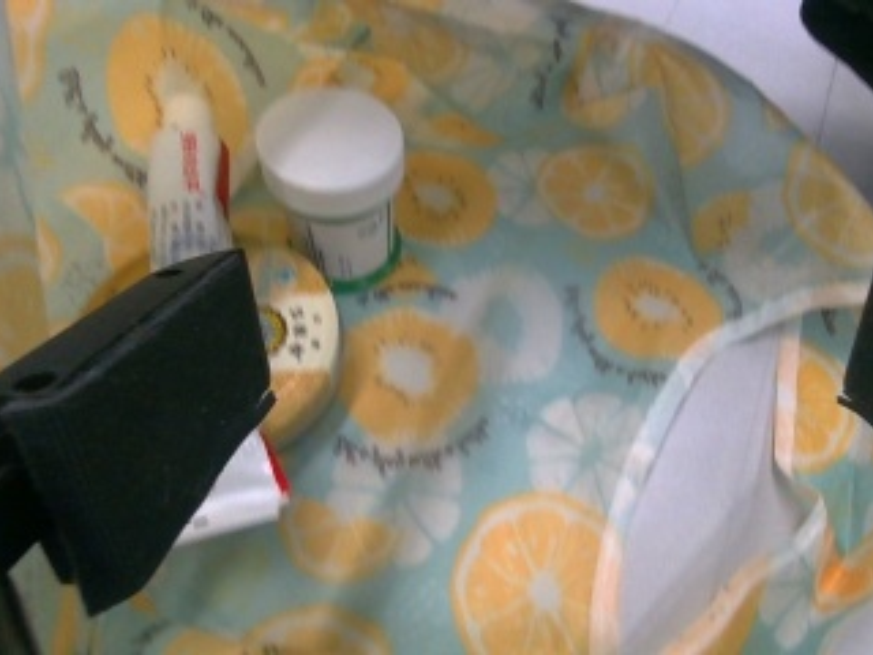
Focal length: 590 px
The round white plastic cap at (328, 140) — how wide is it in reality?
Approximately 3.9cm
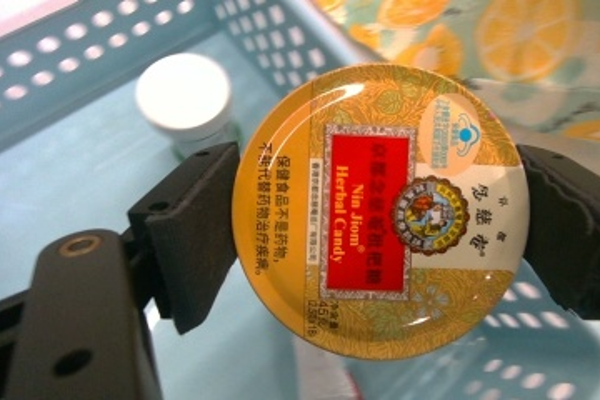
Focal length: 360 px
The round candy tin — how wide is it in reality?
Approximately 6.3cm
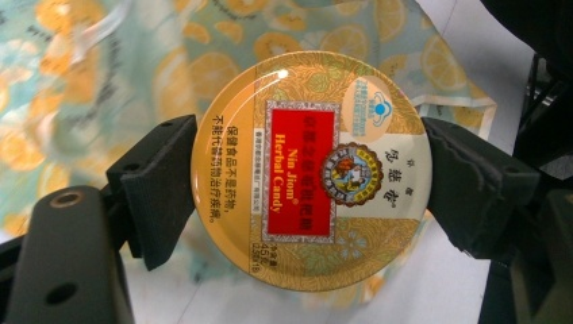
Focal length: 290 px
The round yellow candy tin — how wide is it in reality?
Approximately 6.3cm
